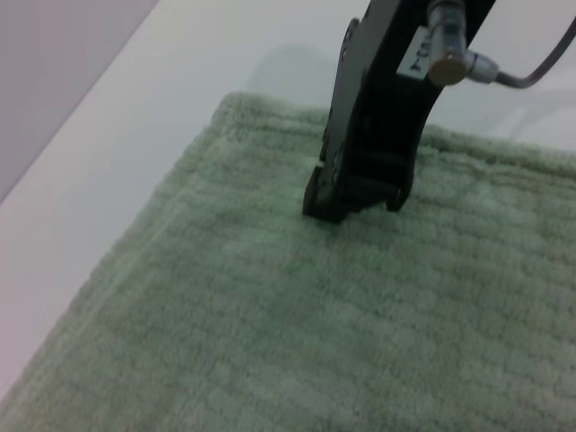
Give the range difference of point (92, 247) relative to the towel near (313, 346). Approx. 78 millimeters
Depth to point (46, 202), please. Approx. 354 millimeters
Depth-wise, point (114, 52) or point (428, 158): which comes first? Point (428, 158)
